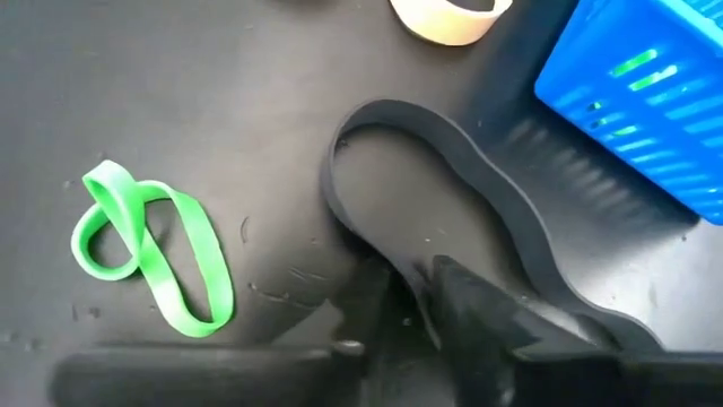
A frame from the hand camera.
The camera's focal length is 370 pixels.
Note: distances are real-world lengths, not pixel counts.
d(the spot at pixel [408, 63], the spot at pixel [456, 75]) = 2 cm
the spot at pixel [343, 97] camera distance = 12 cm
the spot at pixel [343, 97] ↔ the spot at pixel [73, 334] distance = 10 cm
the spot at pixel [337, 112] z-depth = 11 cm
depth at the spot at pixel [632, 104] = 11 cm
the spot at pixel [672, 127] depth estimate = 11 cm
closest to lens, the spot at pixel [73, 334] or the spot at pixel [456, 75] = the spot at pixel [73, 334]
